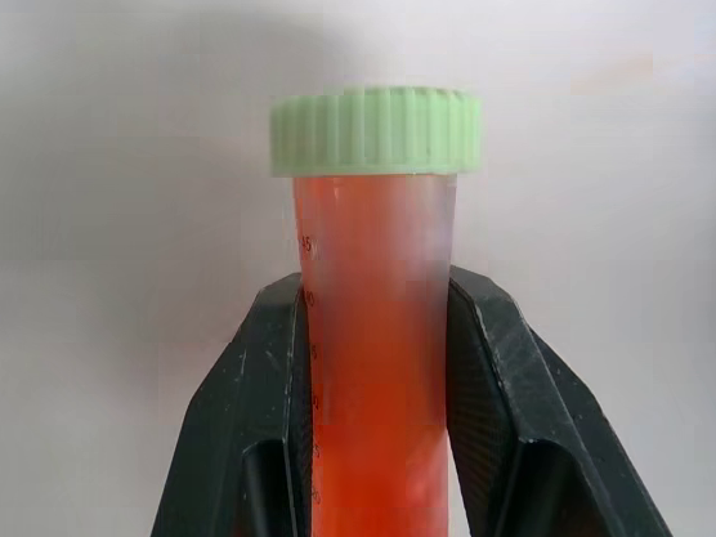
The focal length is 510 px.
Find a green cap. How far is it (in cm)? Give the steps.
Location: (379, 130)
Endpoints: (374, 88), (375, 173)
Size in the image = √((375 − 374)² + (173 − 88)²) = 85 px
Real size ≈ 1.2 cm
Distance from the camera = focal length × real size ÷ size in the image = 510 × 1.2 ÷ 85 = 7.2 cm
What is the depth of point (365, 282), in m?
0.076
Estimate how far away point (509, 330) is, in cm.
7.0
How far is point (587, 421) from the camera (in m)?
0.061
